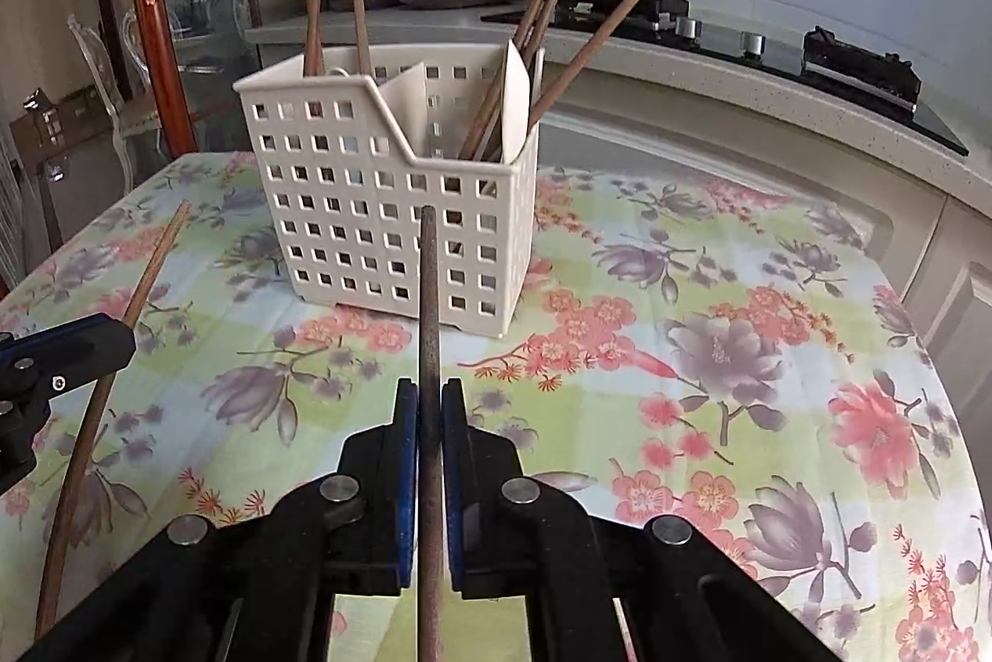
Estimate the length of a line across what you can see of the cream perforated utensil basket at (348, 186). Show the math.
Actual size ≈ 16.2 cm
Opposite edges: (386, 45), (386, 312)
Apparent size = 312 − 45 = 267 px
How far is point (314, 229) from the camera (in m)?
0.275
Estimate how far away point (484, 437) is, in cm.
9.9
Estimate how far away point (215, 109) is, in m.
1.359
